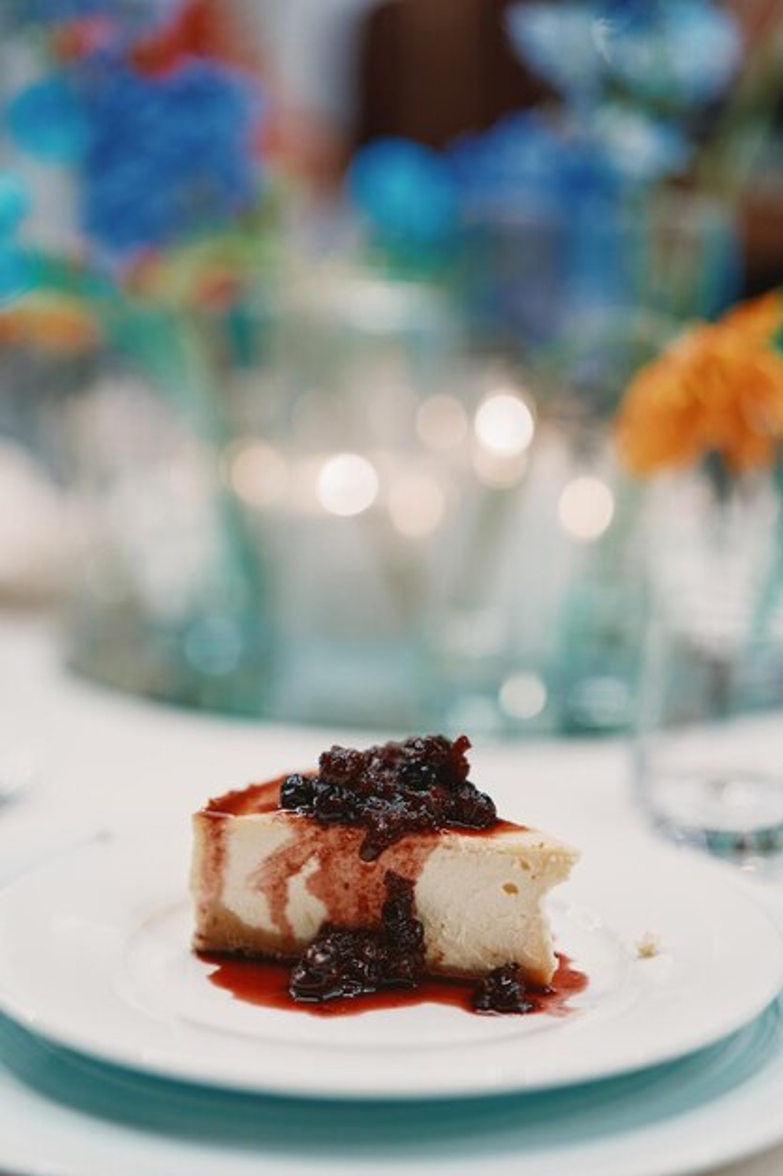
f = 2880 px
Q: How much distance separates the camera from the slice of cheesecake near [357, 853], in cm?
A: Maybe 83.5 cm.
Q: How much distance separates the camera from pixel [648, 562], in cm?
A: Maybe 121.5 cm.
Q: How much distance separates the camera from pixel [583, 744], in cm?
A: Maybe 116.1 cm.
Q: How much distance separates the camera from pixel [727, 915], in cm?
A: Maybe 82.5 cm.
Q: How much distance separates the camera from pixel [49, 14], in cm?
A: Maybe 122.6 cm.
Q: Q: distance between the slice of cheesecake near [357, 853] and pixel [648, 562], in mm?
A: About 408 mm.
